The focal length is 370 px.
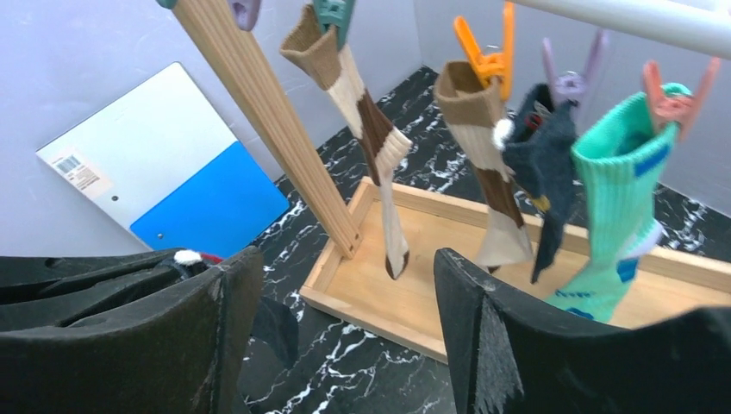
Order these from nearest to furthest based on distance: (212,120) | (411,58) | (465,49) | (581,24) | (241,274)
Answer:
1. (241,274)
2. (465,49)
3. (581,24)
4. (212,120)
5. (411,58)

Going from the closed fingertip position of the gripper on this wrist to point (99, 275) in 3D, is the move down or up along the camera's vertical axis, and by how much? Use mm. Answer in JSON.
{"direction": "down", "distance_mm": 25}

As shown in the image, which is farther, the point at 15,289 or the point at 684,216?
the point at 684,216

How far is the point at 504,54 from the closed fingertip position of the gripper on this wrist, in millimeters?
148

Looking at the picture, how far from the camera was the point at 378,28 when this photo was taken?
76.2 centimetres

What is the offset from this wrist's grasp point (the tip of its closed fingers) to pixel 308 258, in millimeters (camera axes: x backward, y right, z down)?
(-516, -95, 67)

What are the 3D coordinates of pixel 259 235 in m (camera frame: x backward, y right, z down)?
(-0.718, -0.206, 0.046)

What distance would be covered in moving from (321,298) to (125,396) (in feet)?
1.658

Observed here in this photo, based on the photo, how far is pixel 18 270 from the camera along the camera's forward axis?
225 mm

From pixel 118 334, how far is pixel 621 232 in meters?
0.335

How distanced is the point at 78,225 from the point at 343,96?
0.599 metres

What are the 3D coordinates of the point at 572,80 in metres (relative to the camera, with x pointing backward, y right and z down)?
(-0.215, 0.120, -0.075)

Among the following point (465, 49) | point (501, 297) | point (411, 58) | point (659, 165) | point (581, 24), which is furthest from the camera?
point (411, 58)

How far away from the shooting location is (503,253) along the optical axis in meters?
0.359

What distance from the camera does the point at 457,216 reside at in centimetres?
61.5

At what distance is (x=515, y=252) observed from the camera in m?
0.351

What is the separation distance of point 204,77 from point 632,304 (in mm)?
723

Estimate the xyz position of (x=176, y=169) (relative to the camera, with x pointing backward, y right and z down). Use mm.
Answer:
(-615, -315, -68)

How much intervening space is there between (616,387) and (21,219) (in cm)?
75.1

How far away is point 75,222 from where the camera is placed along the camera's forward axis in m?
0.606

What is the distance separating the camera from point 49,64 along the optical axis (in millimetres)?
481

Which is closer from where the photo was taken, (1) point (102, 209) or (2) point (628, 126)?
(2) point (628, 126)

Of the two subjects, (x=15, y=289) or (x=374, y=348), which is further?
(x=374, y=348)

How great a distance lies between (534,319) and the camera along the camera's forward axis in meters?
0.073

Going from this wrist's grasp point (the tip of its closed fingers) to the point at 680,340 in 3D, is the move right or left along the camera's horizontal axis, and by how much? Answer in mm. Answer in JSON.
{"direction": "right", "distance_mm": 40}

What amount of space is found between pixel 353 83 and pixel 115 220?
20.64 inches

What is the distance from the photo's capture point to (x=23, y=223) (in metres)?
0.561
